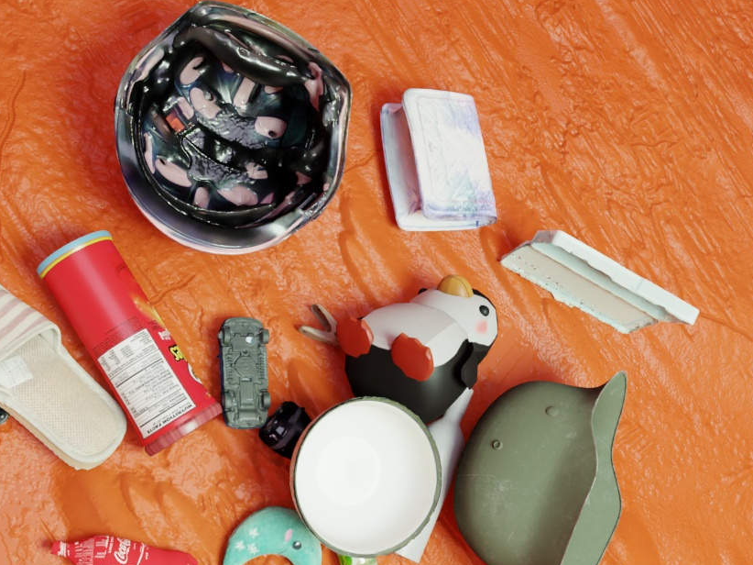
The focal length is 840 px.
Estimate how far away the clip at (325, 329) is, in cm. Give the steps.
Edges: (300, 326), (339, 346)
True size across the line of sight: about 4.8 cm
Size in pixels = sqrt((339 - 300)^2 + (346 - 326)^2) = 44 px
Depth = focal length * true size / size in pixels = 840 * 4.8 / 44 = 91.6 cm
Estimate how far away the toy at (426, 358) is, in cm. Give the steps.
Edges: (347, 379), (497, 315)
True size across the line of sight: about 17.6 cm
Size in pixels = sqrt((497 - 347)^2 + (379 - 315)^2) = 163 px
Depth = focal length * true size / size in pixels = 840 * 17.6 / 163 = 90.7 cm
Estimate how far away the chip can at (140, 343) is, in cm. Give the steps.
Edges: (68, 242), (186, 433)
True size across the line of sight: about 22.3 cm
Size in pixels = sqrt((186 - 68)^2 + (433 - 242)^2) = 225 px
Depth = focal length * true size / size in pixels = 840 * 22.3 / 225 = 83.3 cm
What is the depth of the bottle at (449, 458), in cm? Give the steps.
Edges: (458, 397), (417, 562)
True size across the line of sight: about 18.5 cm
Size in pixels = sqrt((458 - 417)^2 + (562 - 397)^2) = 170 px
Depth = focal length * true size / size in pixels = 840 * 18.5 / 170 = 91.4 cm
